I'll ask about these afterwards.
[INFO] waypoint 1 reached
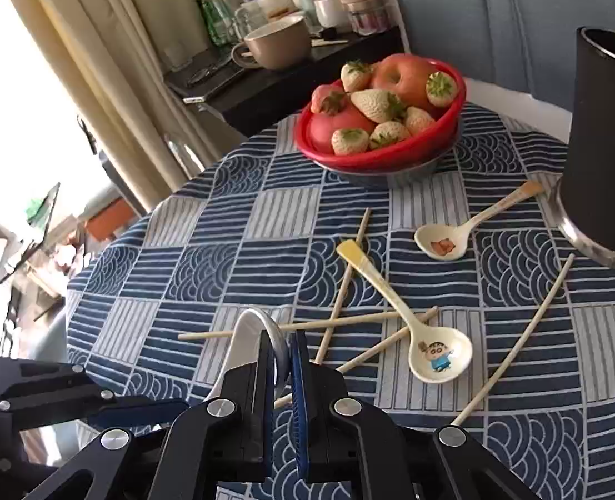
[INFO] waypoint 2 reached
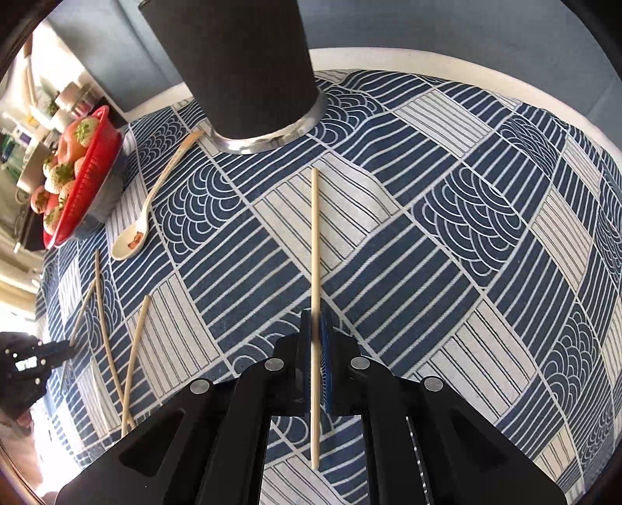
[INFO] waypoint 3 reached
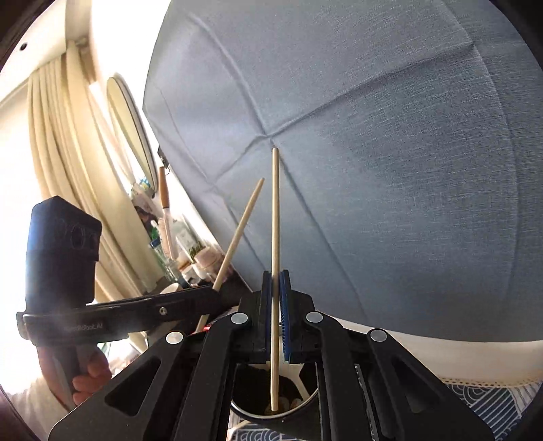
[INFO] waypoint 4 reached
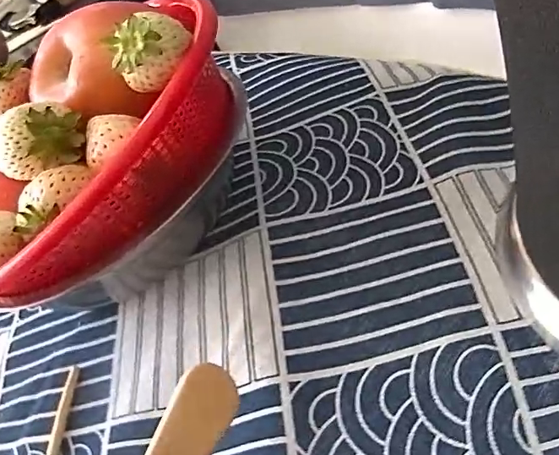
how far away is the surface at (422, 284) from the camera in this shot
181 millimeters
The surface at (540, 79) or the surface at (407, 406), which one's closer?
the surface at (540, 79)
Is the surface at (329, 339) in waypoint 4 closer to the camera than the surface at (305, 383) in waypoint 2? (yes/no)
no
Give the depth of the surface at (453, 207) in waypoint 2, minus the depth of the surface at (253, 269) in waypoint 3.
-333 millimeters
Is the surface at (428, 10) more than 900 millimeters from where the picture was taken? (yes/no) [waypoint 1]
no
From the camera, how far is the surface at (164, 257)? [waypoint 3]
903 millimeters
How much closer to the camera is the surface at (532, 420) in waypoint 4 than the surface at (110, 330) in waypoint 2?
23 millimeters
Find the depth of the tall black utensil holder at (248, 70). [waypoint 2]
119 millimeters
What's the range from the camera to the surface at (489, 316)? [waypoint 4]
163 millimeters
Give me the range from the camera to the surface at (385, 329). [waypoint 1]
238 millimeters
